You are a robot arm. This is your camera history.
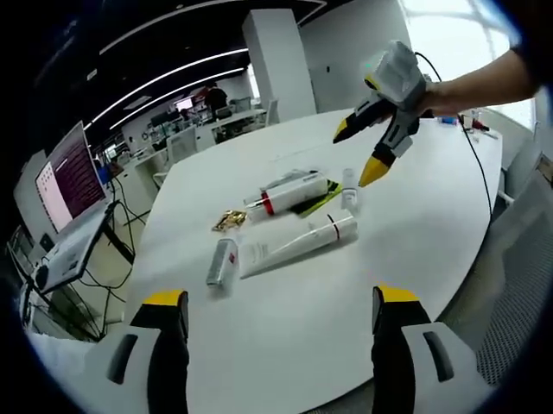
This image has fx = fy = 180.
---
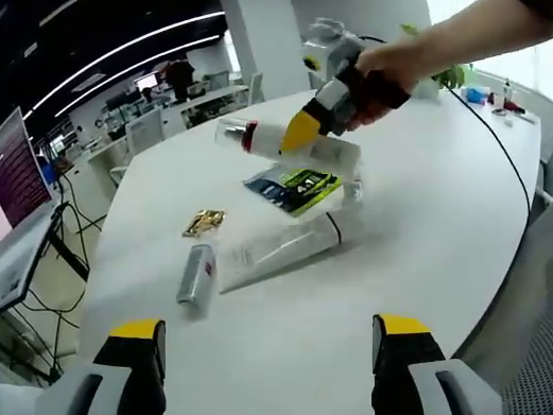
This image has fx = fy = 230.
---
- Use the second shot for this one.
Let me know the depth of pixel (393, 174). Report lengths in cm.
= 36.1
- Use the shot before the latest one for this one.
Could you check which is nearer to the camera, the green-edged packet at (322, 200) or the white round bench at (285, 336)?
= white round bench
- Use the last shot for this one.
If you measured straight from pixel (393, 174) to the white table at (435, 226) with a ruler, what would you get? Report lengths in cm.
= 14.0
